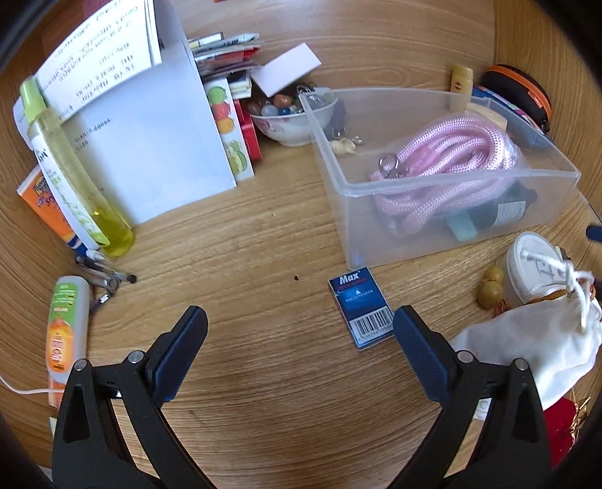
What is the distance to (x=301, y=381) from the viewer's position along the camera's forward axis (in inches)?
4.41

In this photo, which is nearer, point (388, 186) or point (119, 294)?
point (388, 186)

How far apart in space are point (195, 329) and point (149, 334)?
8.3cm

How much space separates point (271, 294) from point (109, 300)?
16.1 centimetres

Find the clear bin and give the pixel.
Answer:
(444, 180)

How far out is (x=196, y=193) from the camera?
219mm

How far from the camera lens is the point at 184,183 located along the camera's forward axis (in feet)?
0.680

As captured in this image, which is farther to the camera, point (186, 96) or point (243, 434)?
point (186, 96)

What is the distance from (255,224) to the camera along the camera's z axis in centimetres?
19.0

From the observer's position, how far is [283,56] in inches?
7.24

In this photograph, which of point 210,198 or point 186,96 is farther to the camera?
point 210,198

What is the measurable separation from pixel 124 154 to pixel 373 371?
264 millimetres

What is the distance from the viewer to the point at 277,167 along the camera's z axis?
240 millimetres

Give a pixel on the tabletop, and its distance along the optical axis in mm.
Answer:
[263, 233], 183 mm

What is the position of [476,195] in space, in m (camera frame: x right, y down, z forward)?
(0.100, -0.027, 0.102)

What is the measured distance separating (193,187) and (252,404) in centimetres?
20.1

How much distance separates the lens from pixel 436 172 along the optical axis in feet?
0.458

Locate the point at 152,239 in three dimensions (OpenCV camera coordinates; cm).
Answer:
(-14.9, -0.4, 19.9)

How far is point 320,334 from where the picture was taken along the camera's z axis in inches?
5.05
